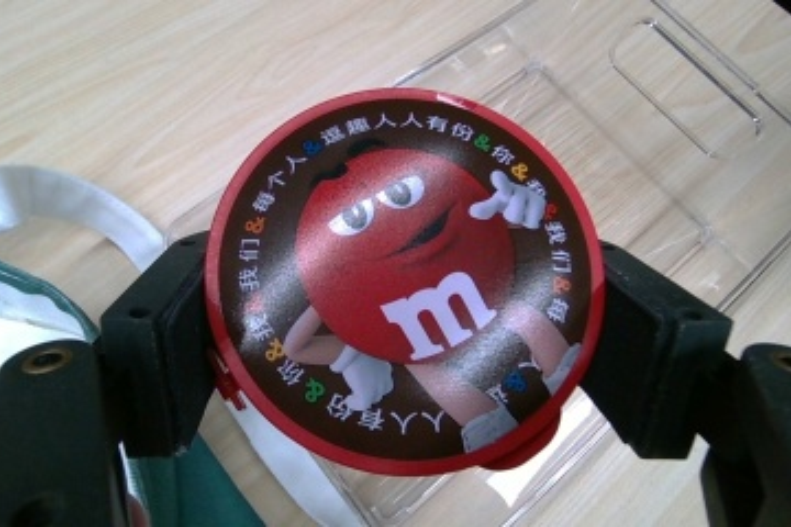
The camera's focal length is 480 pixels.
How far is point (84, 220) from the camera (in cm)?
24.6
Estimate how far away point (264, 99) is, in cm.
29.2
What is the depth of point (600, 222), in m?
0.282
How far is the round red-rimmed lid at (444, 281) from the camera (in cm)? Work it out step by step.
Actual size: about 7.0 cm
Edge pixels: (207, 281), (603, 281)
Size in pixels = 603 - 207 = 396 px
Depth = focal length * actual size / size in pixels = 480 * 7.0 / 396 = 8.5 cm
